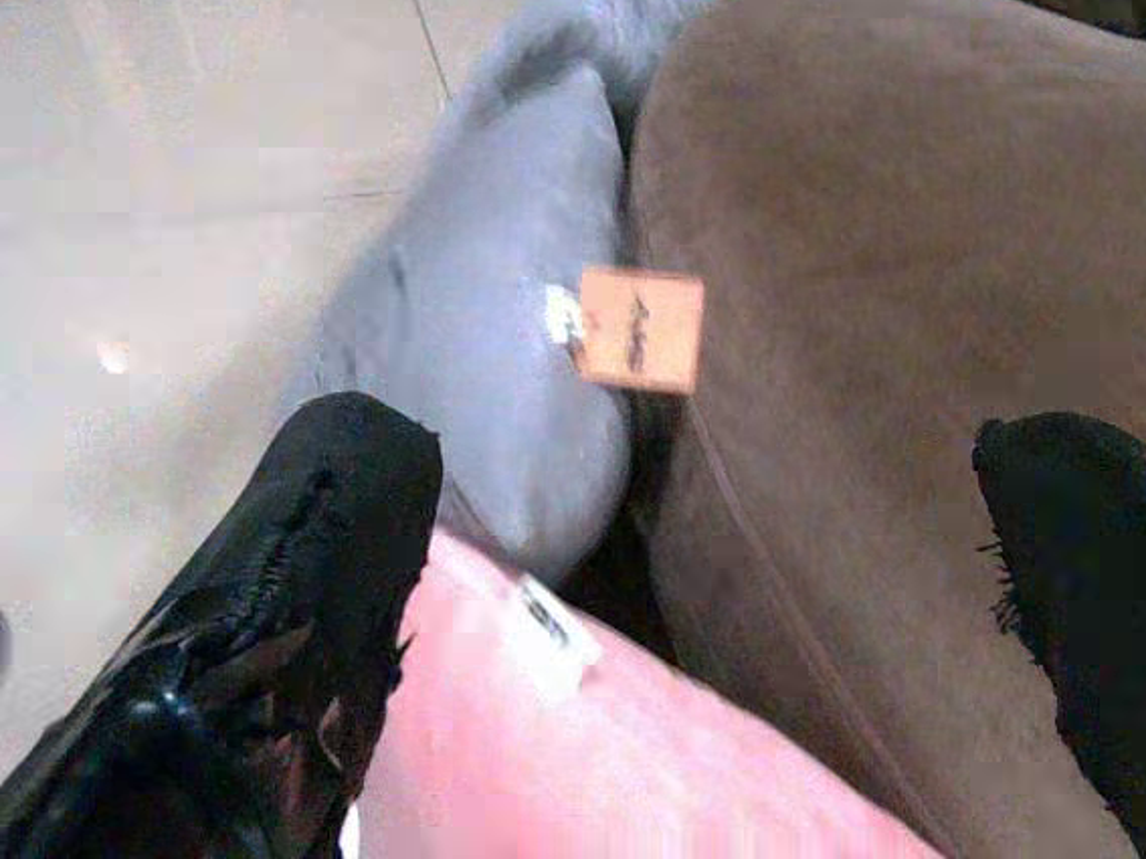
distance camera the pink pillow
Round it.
21 centimeters
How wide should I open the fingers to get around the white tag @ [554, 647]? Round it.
3 centimeters
